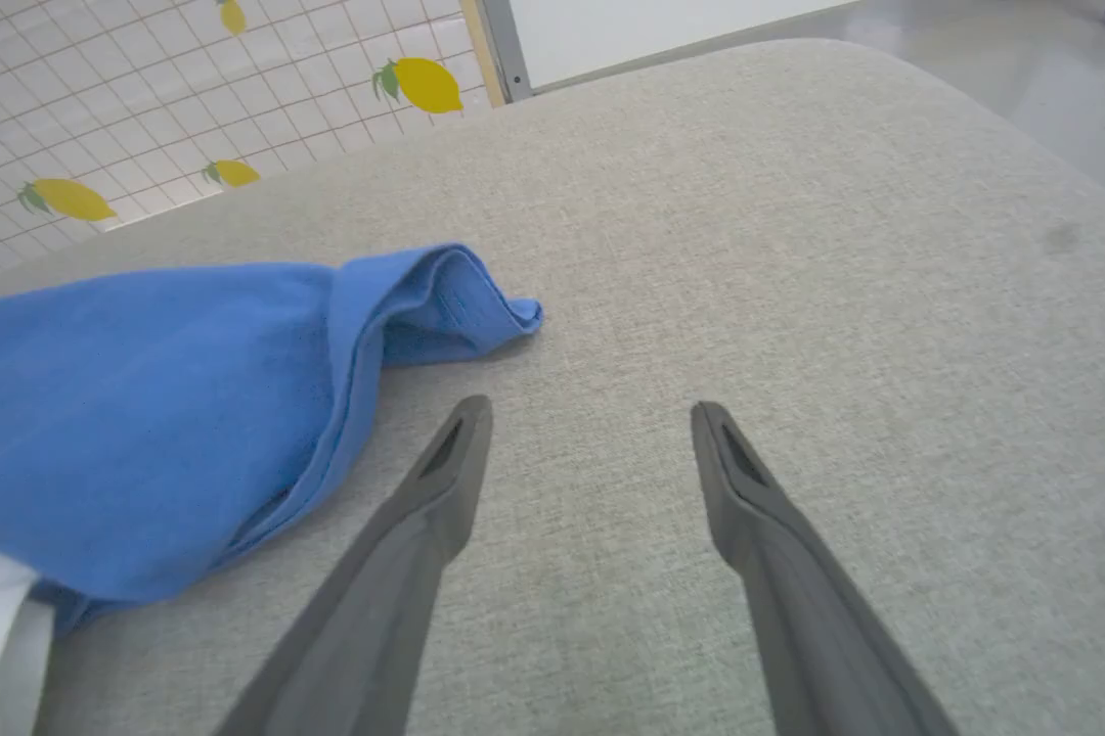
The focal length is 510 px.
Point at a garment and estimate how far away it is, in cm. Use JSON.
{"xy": [146, 400], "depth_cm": 14.4}
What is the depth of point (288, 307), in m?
0.172
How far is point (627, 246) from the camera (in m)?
0.227
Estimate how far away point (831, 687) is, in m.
0.058
